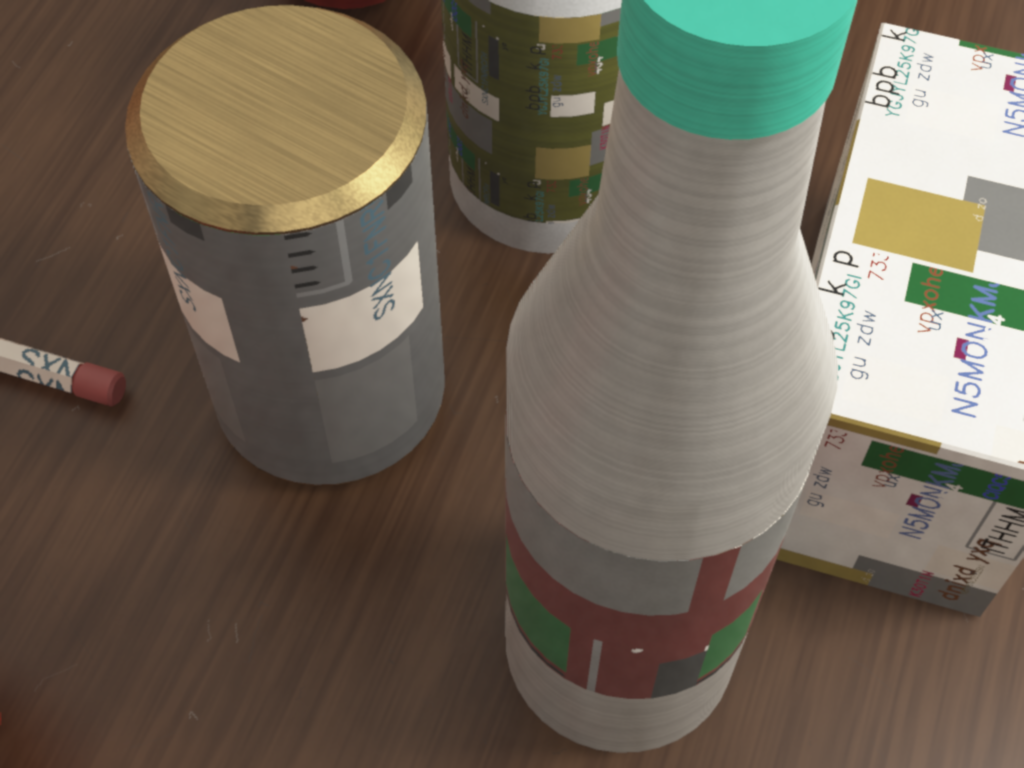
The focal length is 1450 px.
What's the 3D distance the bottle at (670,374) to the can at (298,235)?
It comes to 4.2 inches.
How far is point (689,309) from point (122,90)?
Around 12.4 inches.
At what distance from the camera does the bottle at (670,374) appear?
9.0 inches.
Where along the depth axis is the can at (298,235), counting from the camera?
It's about 12.0 inches away.
